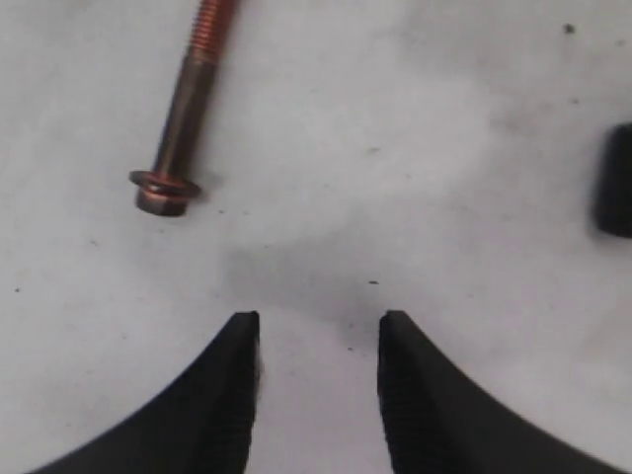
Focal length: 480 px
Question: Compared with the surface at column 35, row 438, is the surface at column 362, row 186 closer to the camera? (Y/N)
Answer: Y

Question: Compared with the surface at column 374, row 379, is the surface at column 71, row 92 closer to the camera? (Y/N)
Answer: Y

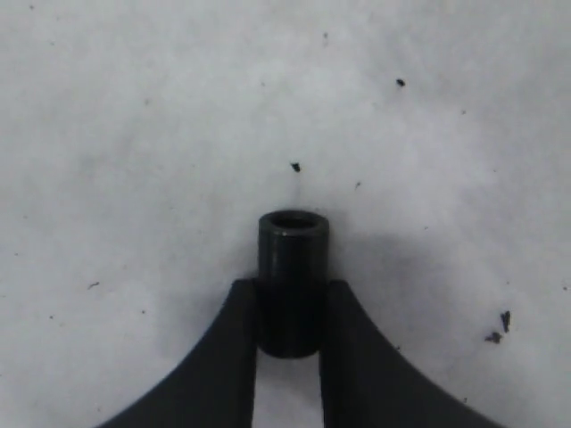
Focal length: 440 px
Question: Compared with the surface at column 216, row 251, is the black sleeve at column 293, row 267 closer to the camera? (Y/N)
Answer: Y

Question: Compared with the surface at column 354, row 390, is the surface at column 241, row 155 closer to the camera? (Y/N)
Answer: N

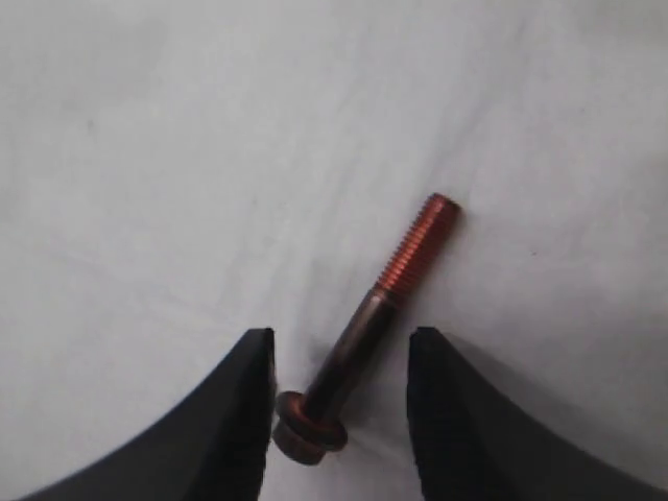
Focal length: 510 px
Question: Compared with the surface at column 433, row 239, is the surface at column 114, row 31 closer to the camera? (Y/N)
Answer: N

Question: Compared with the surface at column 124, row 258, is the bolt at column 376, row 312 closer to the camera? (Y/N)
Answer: Y

